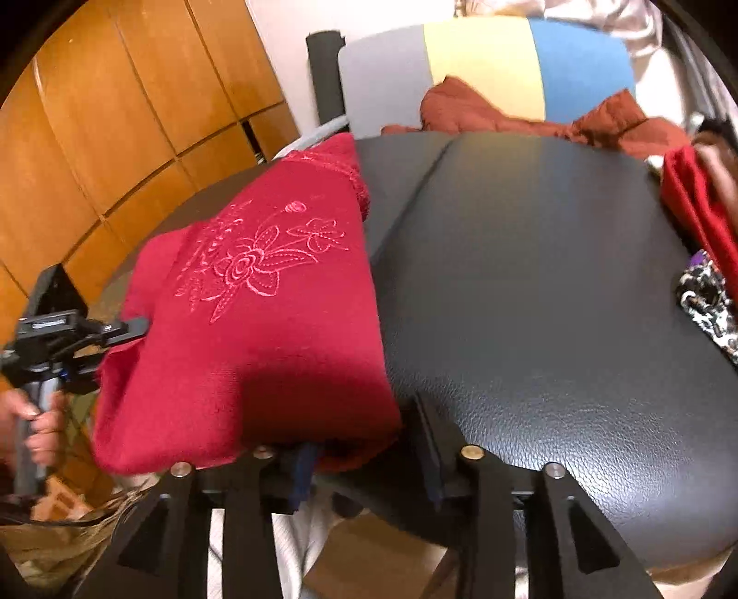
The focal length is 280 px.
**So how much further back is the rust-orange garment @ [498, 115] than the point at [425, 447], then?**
About 527 mm.

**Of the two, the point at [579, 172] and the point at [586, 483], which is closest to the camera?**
The point at [586, 483].

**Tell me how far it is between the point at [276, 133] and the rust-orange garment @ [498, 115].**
About 1123 mm.

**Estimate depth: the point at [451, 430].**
About 91 mm.

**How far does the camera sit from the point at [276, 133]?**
About 1200 mm.

